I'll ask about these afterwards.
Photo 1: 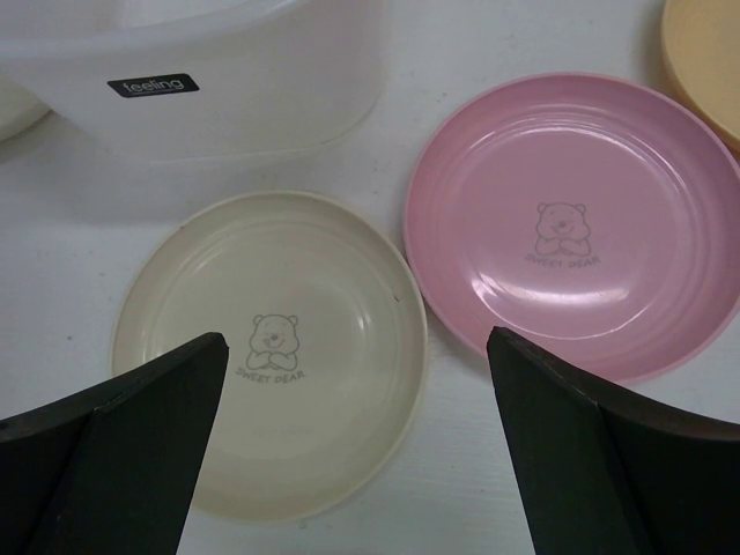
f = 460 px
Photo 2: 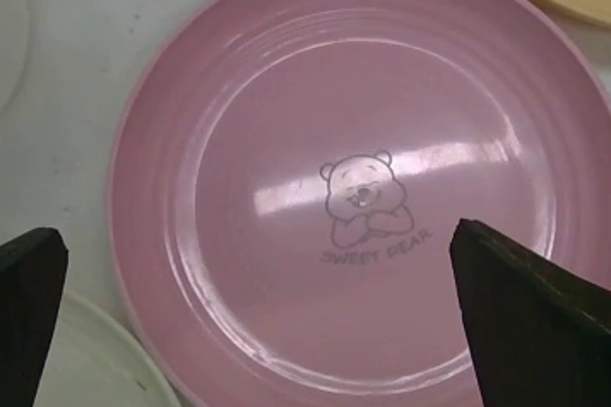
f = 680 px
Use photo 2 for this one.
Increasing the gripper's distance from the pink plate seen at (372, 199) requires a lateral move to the left.
